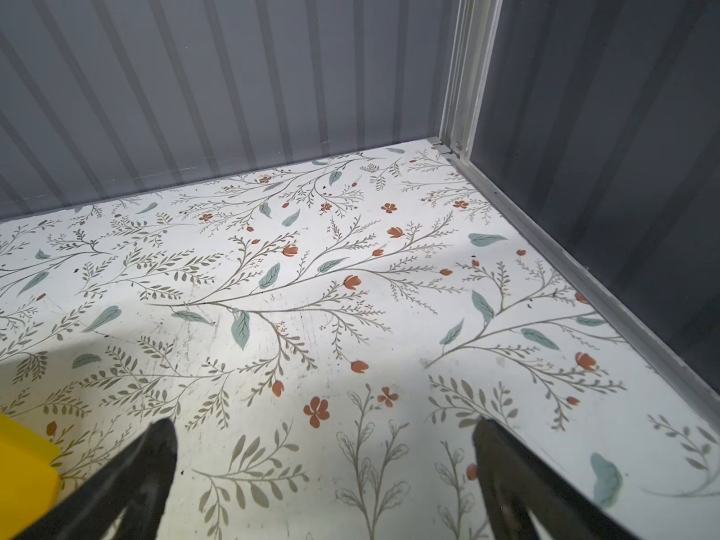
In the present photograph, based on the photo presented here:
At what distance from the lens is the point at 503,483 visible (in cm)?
9.1

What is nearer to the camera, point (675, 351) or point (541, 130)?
point (675, 351)

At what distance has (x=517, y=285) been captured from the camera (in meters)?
0.256

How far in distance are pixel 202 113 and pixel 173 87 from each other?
0.134ft

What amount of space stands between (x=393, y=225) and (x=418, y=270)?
0.063 m

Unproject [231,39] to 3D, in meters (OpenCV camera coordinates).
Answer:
(-0.153, -0.257, 0.340)

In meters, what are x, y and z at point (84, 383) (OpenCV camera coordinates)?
(-0.204, 0.079, 0.205)

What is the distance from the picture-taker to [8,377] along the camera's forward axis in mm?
208

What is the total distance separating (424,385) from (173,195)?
1.229 feet

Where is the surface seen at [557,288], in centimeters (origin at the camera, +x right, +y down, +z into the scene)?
(15.1, 1.3, 25.3)

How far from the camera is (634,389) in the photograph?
20.0 cm

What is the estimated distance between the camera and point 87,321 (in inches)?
9.54

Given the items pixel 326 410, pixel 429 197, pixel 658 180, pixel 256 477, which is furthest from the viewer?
pixel 429 197

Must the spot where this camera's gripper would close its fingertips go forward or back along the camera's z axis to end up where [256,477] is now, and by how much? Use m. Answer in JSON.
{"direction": "forward", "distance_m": 0.073}

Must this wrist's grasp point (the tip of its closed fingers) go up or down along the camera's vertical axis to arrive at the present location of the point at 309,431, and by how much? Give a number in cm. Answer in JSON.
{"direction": "down", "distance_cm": 4.3}

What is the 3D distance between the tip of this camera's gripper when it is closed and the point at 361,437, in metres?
0.099

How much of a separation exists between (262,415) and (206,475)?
4.1 cm

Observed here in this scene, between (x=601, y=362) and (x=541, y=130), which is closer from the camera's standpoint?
(x=601, y=362)

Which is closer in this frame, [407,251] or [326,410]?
[326,410]

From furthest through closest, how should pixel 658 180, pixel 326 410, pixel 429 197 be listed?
1. pixel 429 197
2. pixel 658 180
3. pixel 326 410

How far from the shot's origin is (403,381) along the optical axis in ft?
0.671

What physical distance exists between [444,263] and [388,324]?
0.261 ft

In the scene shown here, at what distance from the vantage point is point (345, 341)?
0.226 metres

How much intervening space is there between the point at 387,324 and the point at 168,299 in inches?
7.66

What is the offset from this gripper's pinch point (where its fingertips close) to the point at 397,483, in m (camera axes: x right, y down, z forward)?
(0.031, 0.058, 0.073)

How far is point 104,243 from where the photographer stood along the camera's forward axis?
315 mm

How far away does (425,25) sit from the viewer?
39.1 centimetres
